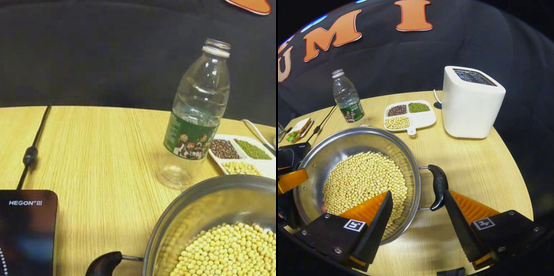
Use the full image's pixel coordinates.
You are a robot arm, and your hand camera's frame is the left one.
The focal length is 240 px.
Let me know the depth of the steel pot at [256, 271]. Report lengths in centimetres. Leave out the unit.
19.4
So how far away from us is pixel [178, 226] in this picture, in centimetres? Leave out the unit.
19.6
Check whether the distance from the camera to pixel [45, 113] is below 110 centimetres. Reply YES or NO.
YES
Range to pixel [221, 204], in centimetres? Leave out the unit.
23.6
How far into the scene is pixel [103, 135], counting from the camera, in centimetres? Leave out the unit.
43.7
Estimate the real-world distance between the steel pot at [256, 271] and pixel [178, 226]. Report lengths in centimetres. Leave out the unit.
12.1
